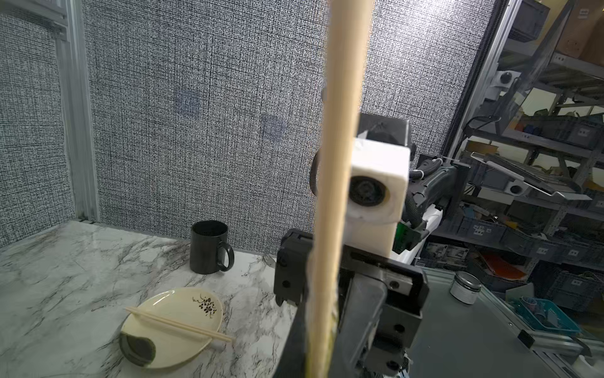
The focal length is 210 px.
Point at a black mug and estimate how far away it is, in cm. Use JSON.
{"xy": [210, 251], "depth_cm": 48.0}
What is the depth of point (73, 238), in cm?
49.1
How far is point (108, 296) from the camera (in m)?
0.385
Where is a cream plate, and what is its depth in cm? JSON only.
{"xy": [189, 305], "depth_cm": 40.1}
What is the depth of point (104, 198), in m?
0.626
